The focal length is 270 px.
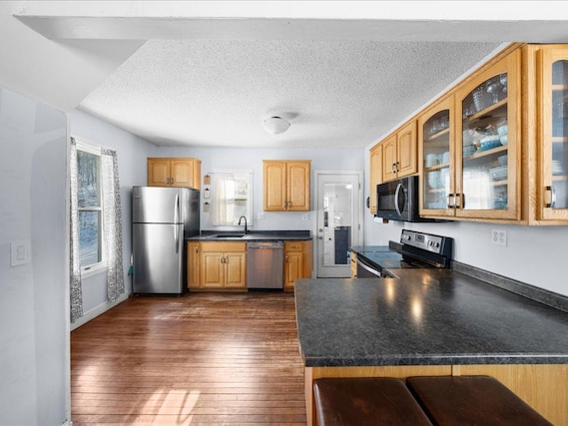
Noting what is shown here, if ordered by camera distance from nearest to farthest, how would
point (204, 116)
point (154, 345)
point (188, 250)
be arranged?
point (154, 345) < point (204, 116) < point (188, 250)

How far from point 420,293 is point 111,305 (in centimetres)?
373

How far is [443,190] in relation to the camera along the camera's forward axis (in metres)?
1.82

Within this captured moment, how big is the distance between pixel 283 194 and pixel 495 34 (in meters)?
3.55

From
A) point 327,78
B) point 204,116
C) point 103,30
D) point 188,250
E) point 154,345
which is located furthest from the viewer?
point 188,250

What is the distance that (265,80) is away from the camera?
7.21 ft

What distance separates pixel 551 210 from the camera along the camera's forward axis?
3.67 ft

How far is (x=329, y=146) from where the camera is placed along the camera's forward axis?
179 inches

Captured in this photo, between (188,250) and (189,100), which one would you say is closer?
(189,100)

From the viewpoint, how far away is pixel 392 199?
2568 mm

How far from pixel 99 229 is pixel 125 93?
5.94 feet

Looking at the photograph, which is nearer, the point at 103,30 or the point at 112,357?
the point at 103,30

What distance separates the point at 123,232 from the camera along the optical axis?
3814 mm

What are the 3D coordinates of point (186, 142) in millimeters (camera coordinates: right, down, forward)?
(-1544, -1123, 4320)

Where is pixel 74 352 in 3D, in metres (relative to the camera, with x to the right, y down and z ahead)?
(-1.89, 1.26, 2.49)

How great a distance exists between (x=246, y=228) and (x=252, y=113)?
2.15 metres

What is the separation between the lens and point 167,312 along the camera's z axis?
3.39 meters

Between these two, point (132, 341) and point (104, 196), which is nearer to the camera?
point (132, 341)

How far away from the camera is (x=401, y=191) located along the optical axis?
2328 mm

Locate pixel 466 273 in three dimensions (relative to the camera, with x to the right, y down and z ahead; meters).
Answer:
(1.34, 0.45, 1.92)

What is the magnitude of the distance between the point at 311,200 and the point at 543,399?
150 inches

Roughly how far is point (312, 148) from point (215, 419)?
12.9 ft

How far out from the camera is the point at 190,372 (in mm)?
2156
